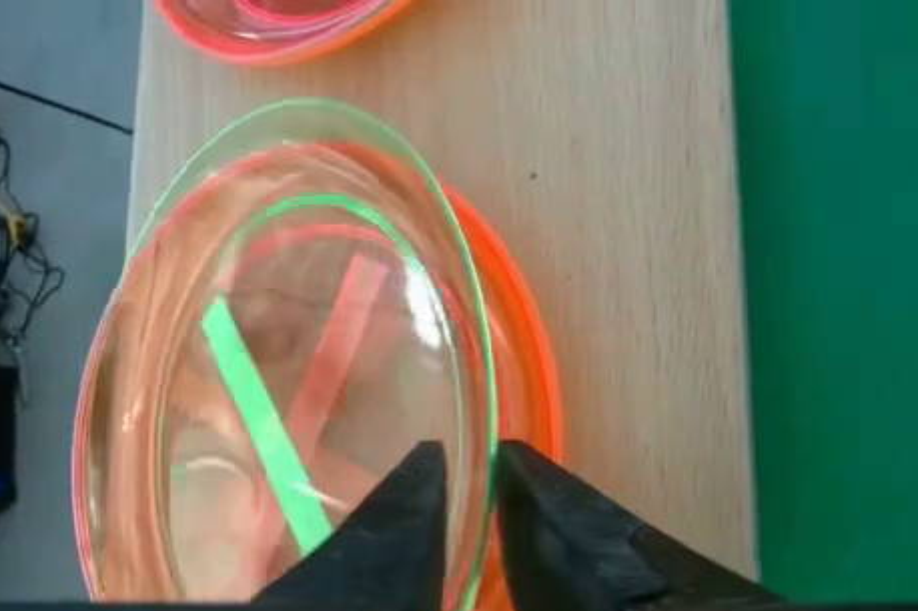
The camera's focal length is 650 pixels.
How far do the arm's fingertips sit from the green-rimmed plate at (289, 401)?
[a] 1.1 inches
[b] 2.9 inches
[c] 0.7 inches
[d] 1.8 inches
[b]
